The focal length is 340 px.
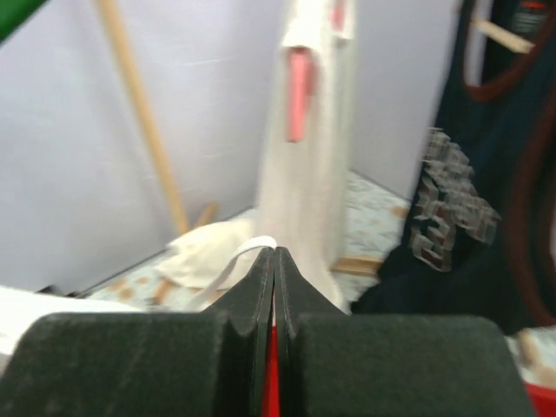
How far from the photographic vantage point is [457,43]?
0.44 m

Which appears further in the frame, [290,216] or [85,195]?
[85,195]

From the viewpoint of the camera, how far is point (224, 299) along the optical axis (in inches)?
3.50

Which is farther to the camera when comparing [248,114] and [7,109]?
[248,114]

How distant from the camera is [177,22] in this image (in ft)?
1.84

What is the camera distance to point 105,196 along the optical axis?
2.087 feet

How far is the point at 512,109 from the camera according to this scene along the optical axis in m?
0.30

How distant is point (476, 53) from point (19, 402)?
19.19 inches

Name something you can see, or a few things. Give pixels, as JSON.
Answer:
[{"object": "strap", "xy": [257, 241]}]

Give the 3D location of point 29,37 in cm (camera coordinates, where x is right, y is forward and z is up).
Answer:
(-34.3, 46.4, 24.0)

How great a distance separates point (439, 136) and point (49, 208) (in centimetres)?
64.2

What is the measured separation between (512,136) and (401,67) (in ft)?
1.44

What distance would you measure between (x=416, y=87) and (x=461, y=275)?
44.5 centimetres

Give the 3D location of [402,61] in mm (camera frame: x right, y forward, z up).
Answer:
(245, 669, 298)

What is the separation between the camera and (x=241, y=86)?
0.69 m

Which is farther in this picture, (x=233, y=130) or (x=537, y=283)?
(x=233, y=130)

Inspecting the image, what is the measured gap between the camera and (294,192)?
0.33 meters

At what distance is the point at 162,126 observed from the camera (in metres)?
0.63
